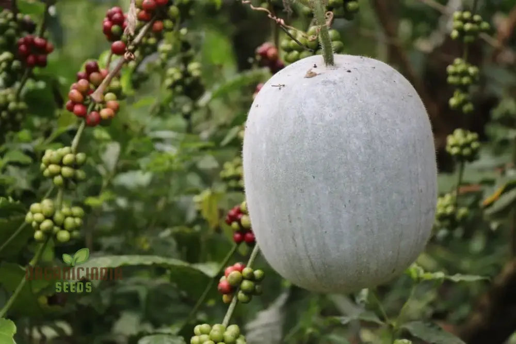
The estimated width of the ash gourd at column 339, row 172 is 16.7 cm.
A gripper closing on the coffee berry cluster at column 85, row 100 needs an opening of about 5.5 cm.
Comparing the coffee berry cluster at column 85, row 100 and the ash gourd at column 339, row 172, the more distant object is the coffee berry cluster.
